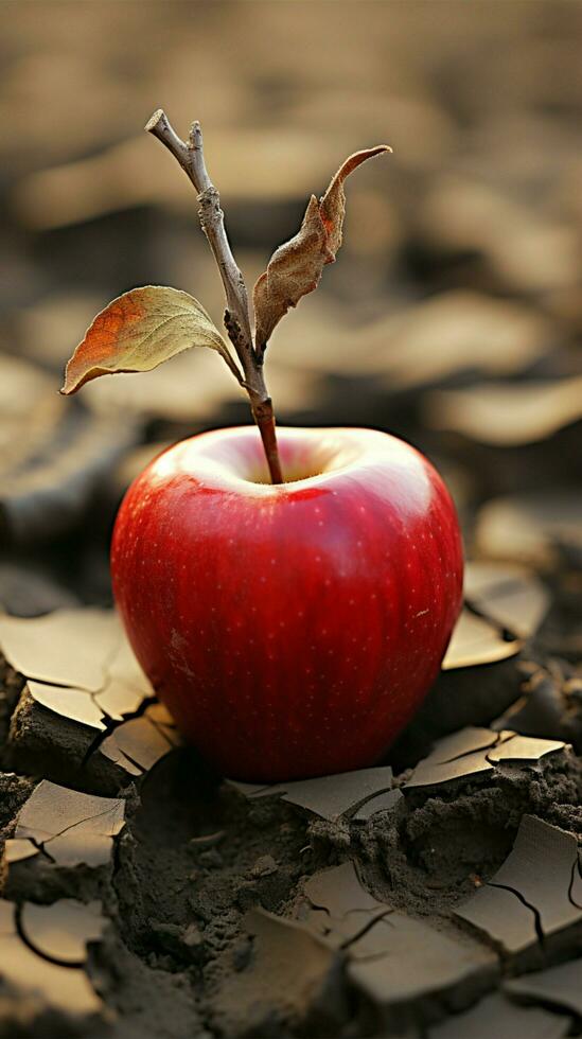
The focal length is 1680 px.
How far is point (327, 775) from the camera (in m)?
0.378
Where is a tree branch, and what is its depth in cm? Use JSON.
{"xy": [228, 277], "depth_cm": 36.5}
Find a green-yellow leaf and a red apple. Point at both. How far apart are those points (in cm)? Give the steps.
Green-yellow leaf: pixel (143, 336), depth ≈ 35.5 cm
Red apple: pixel (289, 593), depth ≈ 35.2 cm
Difference across the image ≈ 6.2 cm
Depth difference = 35.5 - 35.2 = 0.3 cm
Total distance = √(difference across the image² + depth difference²) = √(6.2² + 0.3²) = 6.2 cm
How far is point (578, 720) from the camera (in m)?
0.409
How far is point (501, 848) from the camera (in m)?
0.365
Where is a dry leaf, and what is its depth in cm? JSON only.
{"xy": [303, 252], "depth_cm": 35.4}
